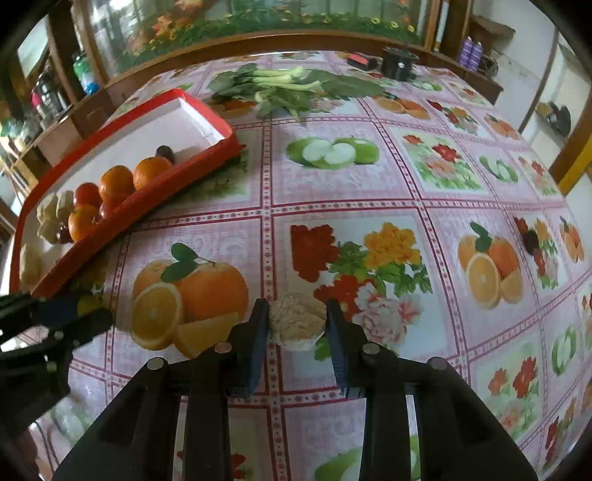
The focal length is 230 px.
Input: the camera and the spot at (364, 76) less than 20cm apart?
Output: nope
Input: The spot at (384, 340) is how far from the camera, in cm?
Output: The camera is 11.6cm from the spot at (384, 340).
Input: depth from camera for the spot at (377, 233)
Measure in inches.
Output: I'd say 5.9in.
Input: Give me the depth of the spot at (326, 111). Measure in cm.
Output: About 22.7cm from the camera.
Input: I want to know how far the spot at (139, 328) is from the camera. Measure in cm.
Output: 12.0cm from the camera.
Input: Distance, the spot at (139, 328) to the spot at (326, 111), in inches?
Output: approx 10.8in
